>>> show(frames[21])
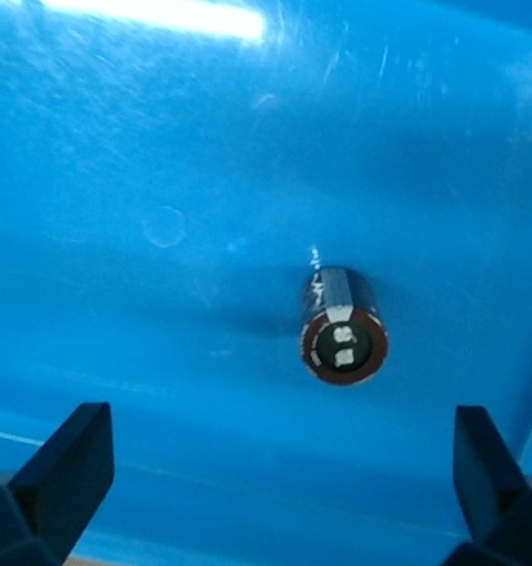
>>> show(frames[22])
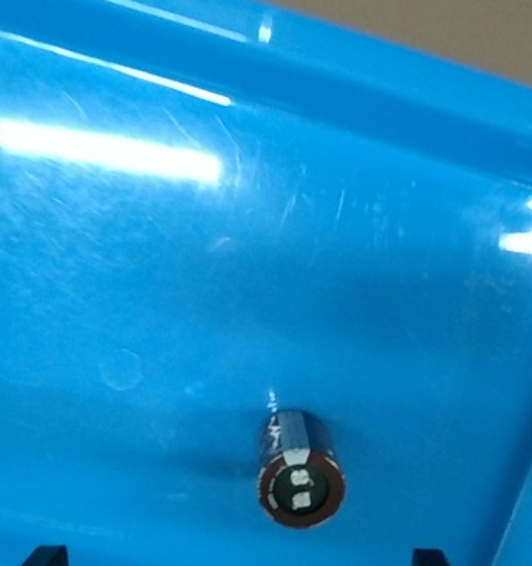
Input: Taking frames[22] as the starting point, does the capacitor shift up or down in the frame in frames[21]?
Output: Up
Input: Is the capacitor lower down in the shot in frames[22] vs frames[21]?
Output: Yes
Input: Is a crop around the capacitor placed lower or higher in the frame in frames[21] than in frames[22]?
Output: Higher
